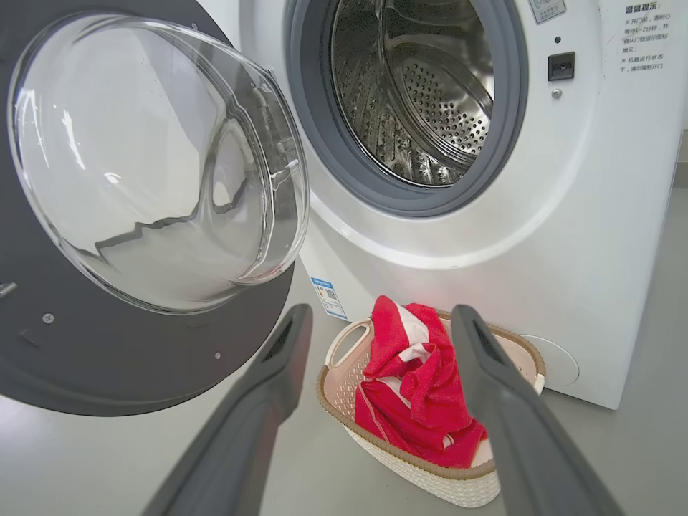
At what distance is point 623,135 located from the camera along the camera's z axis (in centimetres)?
29.7

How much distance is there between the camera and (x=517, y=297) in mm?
465

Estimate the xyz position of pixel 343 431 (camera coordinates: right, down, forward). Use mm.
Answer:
(-2, 313, 607)

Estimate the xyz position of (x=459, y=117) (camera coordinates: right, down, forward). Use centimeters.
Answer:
(25.5, -31.3, 78.9)

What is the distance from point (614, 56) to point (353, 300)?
574mm

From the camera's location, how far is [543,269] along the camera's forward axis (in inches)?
16.36

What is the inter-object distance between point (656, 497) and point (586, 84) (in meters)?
0.499

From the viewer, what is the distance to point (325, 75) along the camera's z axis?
0.576 meters

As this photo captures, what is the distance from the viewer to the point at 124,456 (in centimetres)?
72.0

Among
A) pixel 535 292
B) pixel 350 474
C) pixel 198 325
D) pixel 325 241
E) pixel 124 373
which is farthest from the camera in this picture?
pixel 325 241

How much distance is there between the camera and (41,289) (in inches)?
10.50

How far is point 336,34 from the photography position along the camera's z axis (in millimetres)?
562

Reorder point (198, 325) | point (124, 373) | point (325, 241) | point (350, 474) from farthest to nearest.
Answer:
point (325, 241) > point (350, 474) > point (198, 325) > point (124, 373)

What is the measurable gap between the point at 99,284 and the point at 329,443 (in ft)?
1.511

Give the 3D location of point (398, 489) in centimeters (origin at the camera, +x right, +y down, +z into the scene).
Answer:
(8.0, 35.0, 49.3)

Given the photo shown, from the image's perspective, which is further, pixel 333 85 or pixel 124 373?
pixel 333 85

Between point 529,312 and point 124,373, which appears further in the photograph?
point 529,312

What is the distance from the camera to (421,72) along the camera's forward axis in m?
0.803

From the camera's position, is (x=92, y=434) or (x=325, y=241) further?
(x=92, y=434)

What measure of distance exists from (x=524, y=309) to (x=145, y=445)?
2.593 feet

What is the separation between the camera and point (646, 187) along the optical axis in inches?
11.96

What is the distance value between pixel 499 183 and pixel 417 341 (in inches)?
9.81

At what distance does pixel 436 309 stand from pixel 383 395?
167 mm
